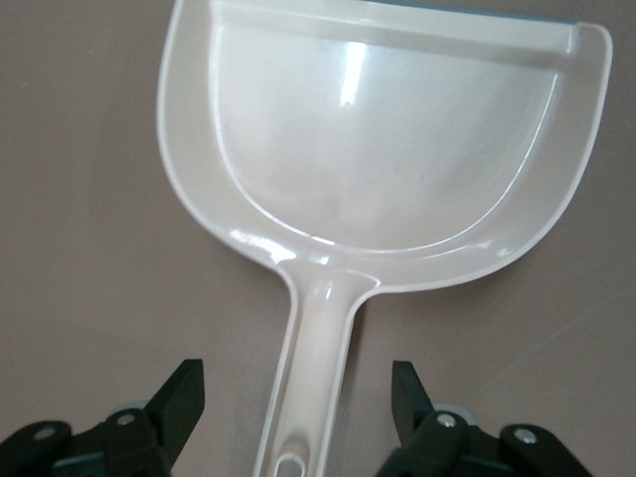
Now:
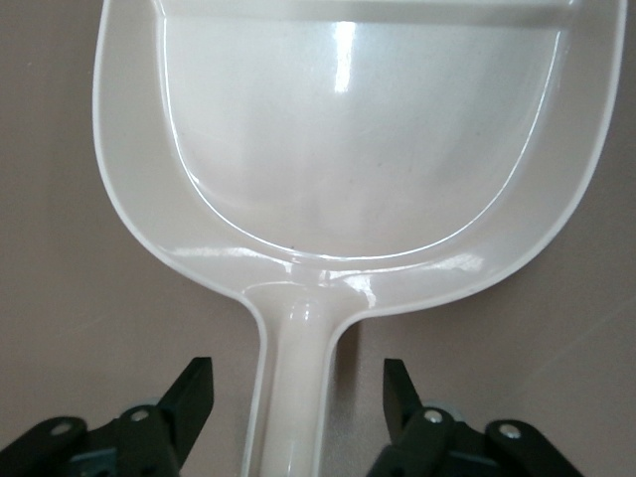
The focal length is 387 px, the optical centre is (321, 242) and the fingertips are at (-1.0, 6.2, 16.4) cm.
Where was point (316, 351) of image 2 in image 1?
[335, 321]
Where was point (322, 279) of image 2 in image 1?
[339, 264]
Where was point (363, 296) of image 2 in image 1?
[377, 276]
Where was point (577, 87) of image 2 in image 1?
[568, 123]
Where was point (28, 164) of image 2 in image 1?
[79, 140]
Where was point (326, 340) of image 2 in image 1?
[345, 311]
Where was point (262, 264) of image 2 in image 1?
[287, 246]
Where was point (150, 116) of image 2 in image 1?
[199, 109]
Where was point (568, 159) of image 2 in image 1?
[556, 181]
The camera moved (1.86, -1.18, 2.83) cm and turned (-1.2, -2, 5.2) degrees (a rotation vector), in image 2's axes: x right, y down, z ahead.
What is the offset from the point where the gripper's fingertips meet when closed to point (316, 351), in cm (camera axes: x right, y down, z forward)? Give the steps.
Match in image 1: (335, 321)
Lens distortion: small
With the camera's turn undone = (335, 321) rotated by (1.2, 2, -5.2) degrees = (355, 311)
Disparity in y = 311 - 351 = -40 px
Pixels from centre = 311 - 242 = 69 px
Depth = (focal length * move down - pixels from centre * move ahead) / disparity = (387 * (-1.18) - 69 * 2.83) / (-40) = (-456.66 - 195.27) / (-40) = -651.93 / (-40) = 16.3 cm
Right of the camera = (x - centre x) * depth / focal length = (316 - 321) * 16.3 / 387 = -0.2 cm
Down from the camera = (y - centre y) * depth / focal length = (351 - 242) * 16.3 / 387 = 4.6 cm
Offset = (right, down, depth) - fingertips = (-0.2, 4.6, 16.3) - (-1.0, 6.2, 16.4) = (0.8, -1.6, -0.1) cm
Would closing now pinch that exact spot? maybe
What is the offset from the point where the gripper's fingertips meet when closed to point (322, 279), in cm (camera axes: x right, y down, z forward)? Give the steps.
Match in image 1: (339, 264)
Lens distortion: small
With the camera's turn undone = (339, 264) rotated by (1.2, 2, -5.2) degrees = (354, 254)
Disparity in x = 354 - 322 = 32 px
Pixels from centre = 354 - 321 = 33 px
Depth = (focal length * move right - pixels from centre * move ahead) / disparity = (387 * 1.86 - 33 * 2.83) / 32 = (719.82 - 93.39) / 32 = 626.43 / 32 = 19.6 cm
Right of the camera = (x - centre x) * depth / focal length = (322 - 321) * 19.6 / 387 = 0.1 cm
Down from the camera = (y - centre y) * depth / focal length = (279 - 242) * 19.6 / 387 = 1.9 cm
Offset = (right, down, depth) - fingertips = (0.1, 1.9, 19.6) - (-1.0, 6.2, 16.4) = (1.1, -4.3, 3.2) cm
Would closing now pinch that exact spot? no
